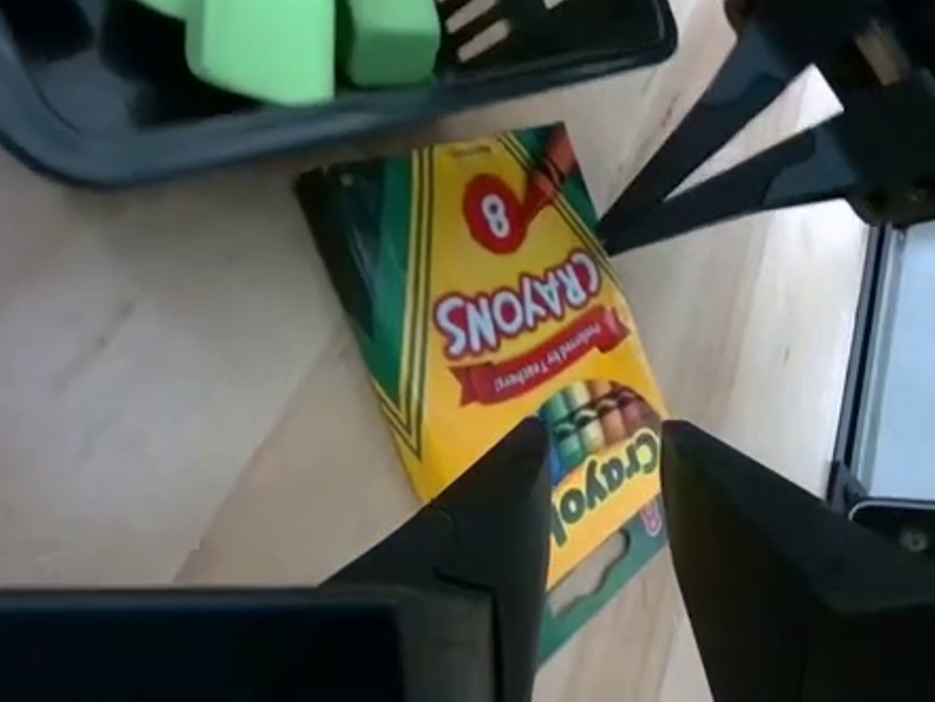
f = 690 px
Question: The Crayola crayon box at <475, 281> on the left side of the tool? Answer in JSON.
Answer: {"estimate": true}

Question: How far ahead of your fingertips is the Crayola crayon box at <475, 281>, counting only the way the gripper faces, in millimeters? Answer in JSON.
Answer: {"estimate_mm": 42}

